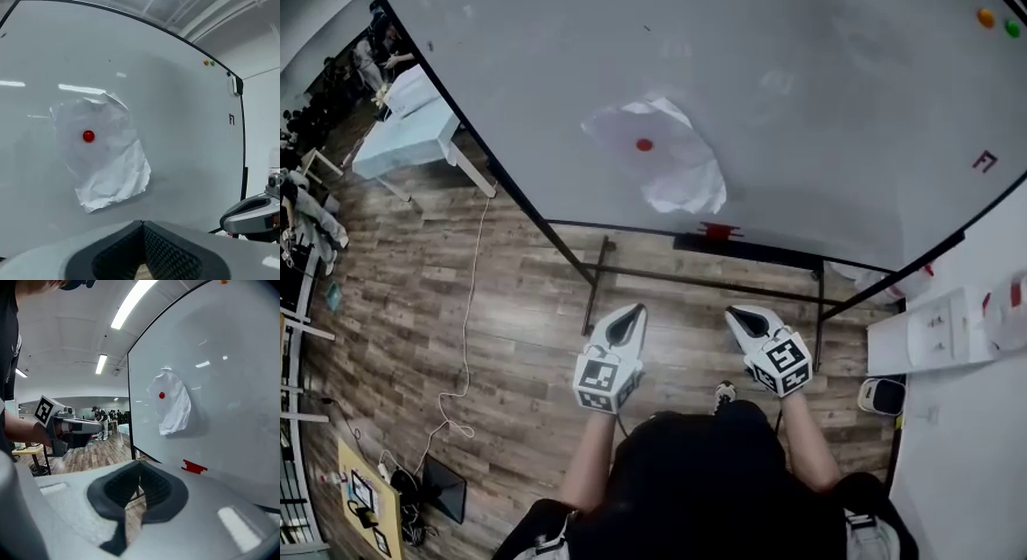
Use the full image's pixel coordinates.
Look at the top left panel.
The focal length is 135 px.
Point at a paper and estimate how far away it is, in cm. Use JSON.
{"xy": [111, 165], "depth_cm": 36.1}
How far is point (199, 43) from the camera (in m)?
1.684
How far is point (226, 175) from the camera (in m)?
0.599
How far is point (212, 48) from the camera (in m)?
1.555
